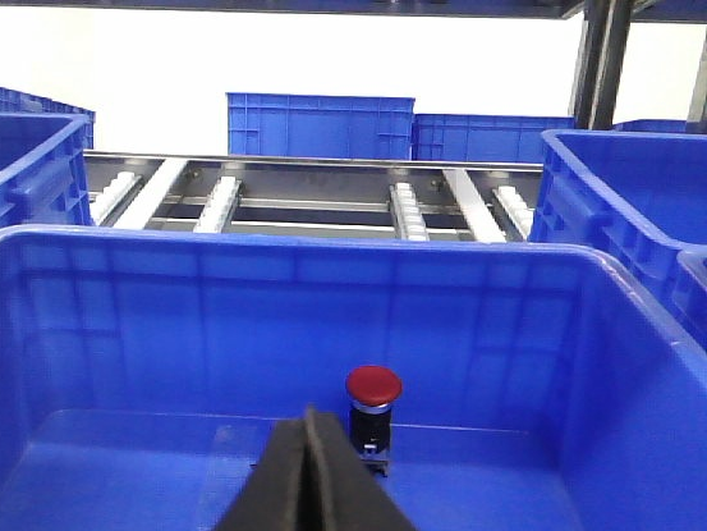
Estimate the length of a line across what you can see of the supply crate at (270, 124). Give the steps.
Actual span ≈ 40.9 cm
Endpoints: (229, 124), (411, 129)
Apparent span = √((411 - 229)² + (129 - 124)²) = 182 px
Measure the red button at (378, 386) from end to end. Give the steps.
Actual span ≈ 3.8 cm
Endpoints: (347, 386), (402, 386)
Apparent span = 402 - 347 = 55 px
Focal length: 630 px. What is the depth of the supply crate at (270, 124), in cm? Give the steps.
Depth = focal length × actual span / apparent span = 630 × 40.9 / 182 = 141.6 cm
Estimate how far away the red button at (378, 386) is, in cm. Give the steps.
Depth = focal length × actual span / apparent span = 630 × 3.8 / 55 = 43.5 cm
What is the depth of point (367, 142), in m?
1.431
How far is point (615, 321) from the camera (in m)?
0.393
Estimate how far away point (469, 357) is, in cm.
47.2
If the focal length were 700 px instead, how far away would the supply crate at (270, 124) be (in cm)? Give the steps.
Depth = focal length × actual span / apparent span = 700 × 40.9 / 182 = 157.3 cm
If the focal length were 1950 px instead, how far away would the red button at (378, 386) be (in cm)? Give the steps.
Depth = focal length × actual span / apparent span = 1950 × 3.8 / 55 = 134.7 cm
